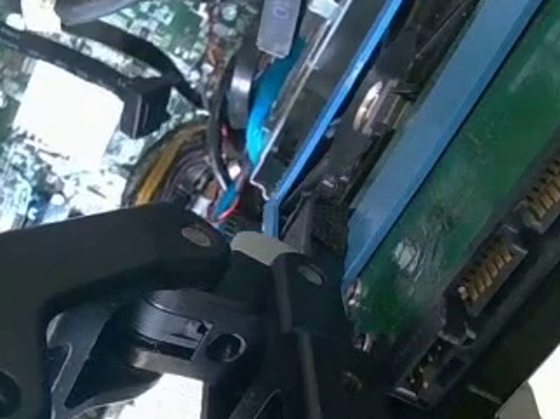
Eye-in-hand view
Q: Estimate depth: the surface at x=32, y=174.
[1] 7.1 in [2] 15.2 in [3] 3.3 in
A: 2
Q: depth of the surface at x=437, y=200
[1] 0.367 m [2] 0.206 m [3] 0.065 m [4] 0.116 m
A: 4
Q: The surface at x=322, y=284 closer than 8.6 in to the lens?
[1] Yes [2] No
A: 1
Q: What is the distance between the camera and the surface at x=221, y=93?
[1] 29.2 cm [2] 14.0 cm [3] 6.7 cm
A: 1
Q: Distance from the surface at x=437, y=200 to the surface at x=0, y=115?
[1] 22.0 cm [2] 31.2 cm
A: 2
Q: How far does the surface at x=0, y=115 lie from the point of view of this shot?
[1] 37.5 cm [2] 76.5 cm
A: 1
